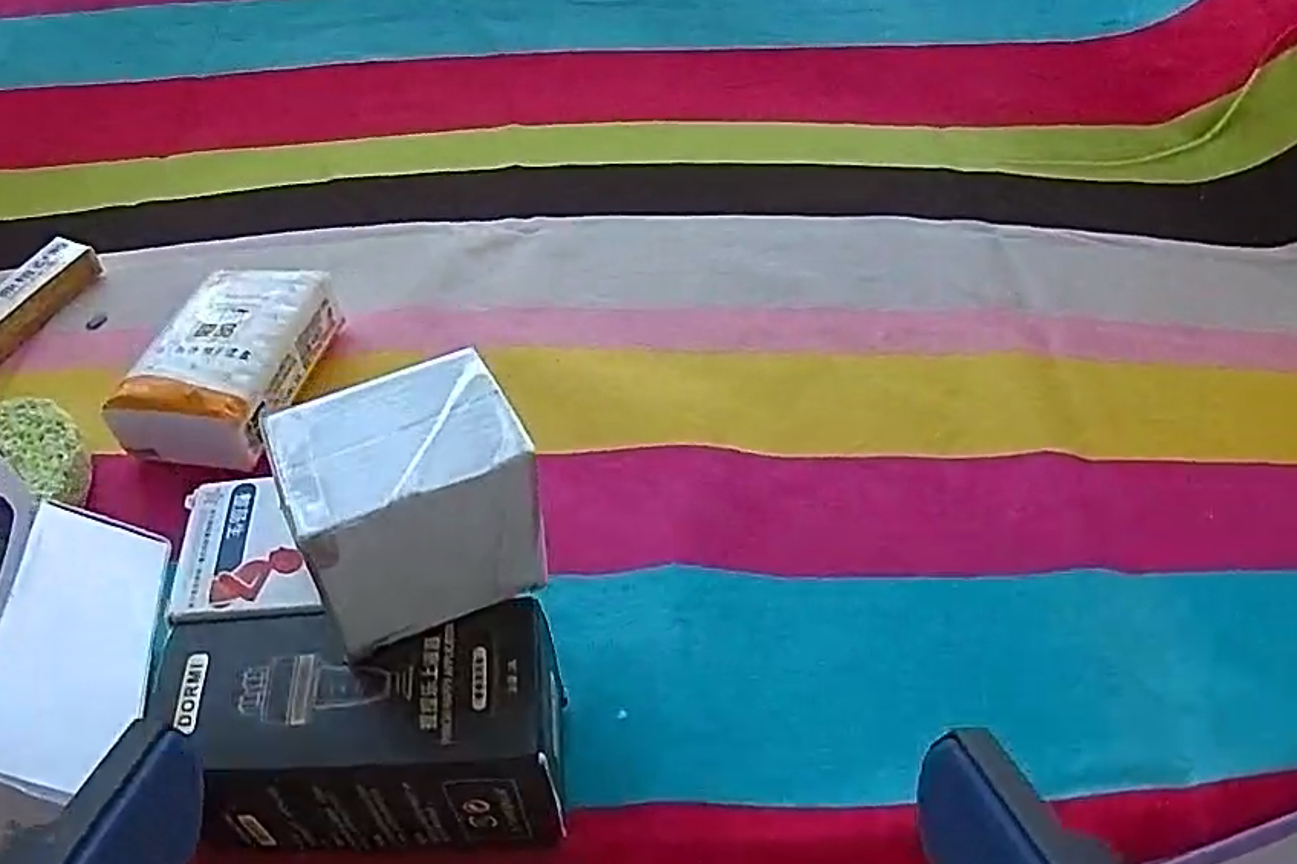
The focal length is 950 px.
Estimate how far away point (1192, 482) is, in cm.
23.2
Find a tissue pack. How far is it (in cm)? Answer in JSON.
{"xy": [230, 366], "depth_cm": 26.7}
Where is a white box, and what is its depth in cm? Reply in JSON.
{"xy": [61, 679], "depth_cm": 17.0}
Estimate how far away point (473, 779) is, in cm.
16.7
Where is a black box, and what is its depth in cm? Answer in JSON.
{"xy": [390, 740], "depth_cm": 16.7}
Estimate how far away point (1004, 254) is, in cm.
31.3
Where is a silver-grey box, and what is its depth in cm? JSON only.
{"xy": [413, 503], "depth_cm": 15.7}
